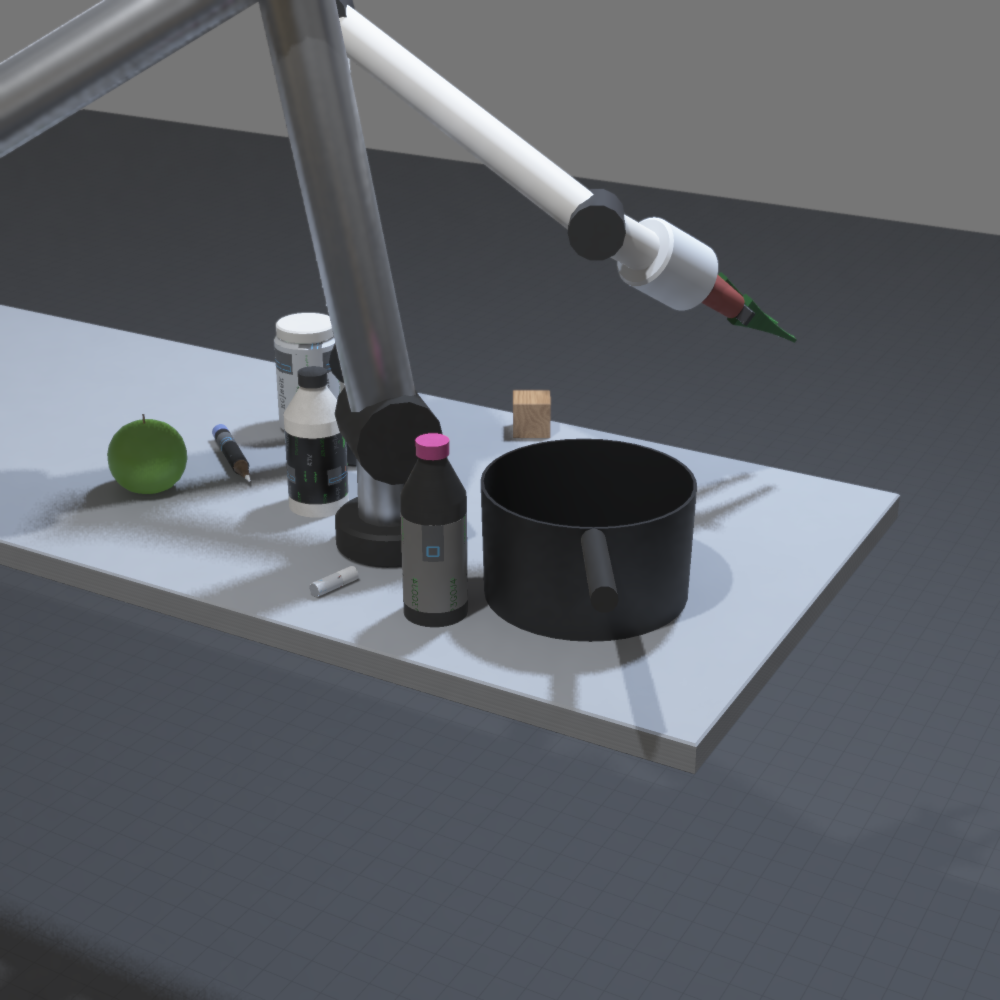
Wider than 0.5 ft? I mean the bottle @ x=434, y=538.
No.

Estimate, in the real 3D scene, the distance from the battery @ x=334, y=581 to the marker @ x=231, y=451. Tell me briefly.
About 1 ft, straight-line.

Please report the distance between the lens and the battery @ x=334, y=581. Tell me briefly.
Maybe 5 ft.

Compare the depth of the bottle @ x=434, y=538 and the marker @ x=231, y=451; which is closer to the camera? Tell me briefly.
The bottle sits closer.

